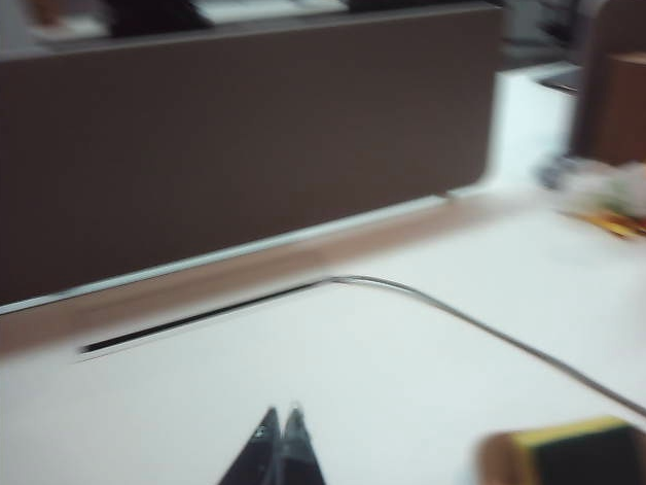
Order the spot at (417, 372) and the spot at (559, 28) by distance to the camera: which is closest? the spot at (417, 372)
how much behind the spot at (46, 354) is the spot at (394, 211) approx. 11.6 inches
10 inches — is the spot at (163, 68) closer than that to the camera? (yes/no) no
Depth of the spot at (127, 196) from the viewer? approx. 26.6 inches
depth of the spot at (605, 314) approx. 25.5 inches
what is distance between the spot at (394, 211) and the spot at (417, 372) approx. 16.4 inches
